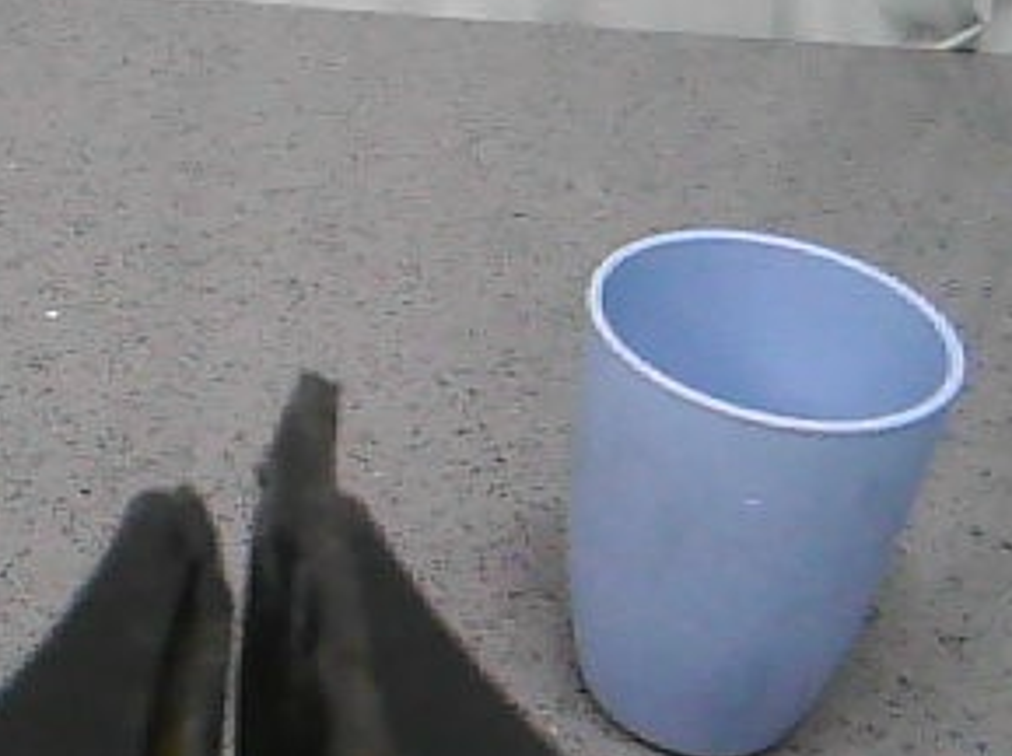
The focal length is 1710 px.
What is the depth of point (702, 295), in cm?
40.9
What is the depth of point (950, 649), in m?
0.443
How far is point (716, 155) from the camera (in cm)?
68.3
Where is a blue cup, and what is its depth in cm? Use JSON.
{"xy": [688, 572], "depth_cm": 36.7}
